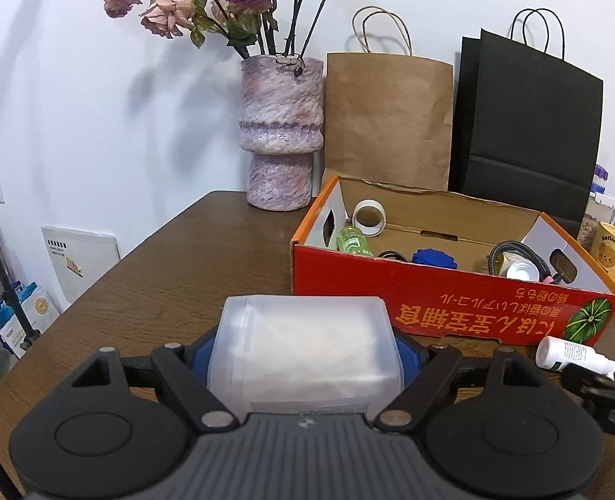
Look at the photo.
The difference in camera distance, point column 138, row 133 minus point column 553, row 344, is 39 cm.
Checking point column 427, row 357 against point column 397, row 35, the one with less depth is point column 427, row 357.
The estimated depth of point column 410, row 109 from the camera is 41 cm.
In this photo, of point column 366, row 141 and point column 134, row 301, the one closer to the camera is point column 134, row 301.
The distance of point column 427, row 357 from point column 397, row 35 is about 52 cm.
A straight line from point column 366, row 141 to point column 410, row 109 would be 9 cm long.
